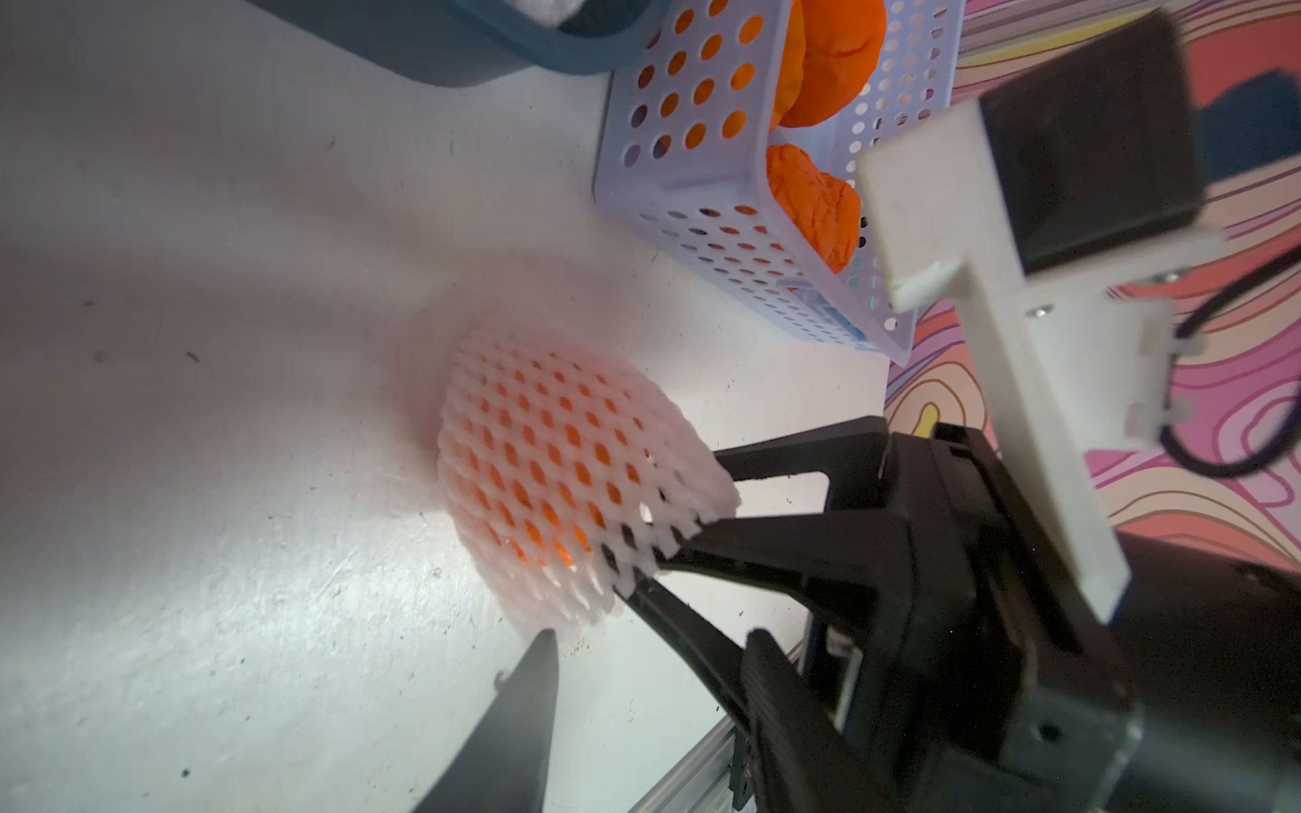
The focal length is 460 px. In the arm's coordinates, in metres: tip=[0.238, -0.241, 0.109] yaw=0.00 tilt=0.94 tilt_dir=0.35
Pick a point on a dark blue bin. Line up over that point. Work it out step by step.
Dark blue bin: pixel (381, 32)
Where the gripper would land: (565, 605)
Offset right in the image ≈ -0.016 m
Offset up in the image ≈ 0.122 m
Image right, in the arm's axes = (cos(yaw), sin(yaw)) = (cos(0.00), sin(0.00)) = (1.000, 0.000)
Image up, in the arm's axes = (-sin(yaw), cos(yaw)) = (0.000, 1.000)
Move = offset right * image right + offset up * image up = -0.016 * (1.000, 0.000) + 0.122 * (0.000, 1.000) = (-0.016, 0.122) m
Target = tip + move = (0.238, -0.241) + (-0.016, 0.122) = (0.222, -0.119) m
Length of the move = sqrt((-0.016)^2 + 0.122^2) = 0.123 m
Lined up before the move (within 0.02 m)? 0.123 >= 0.02, so no
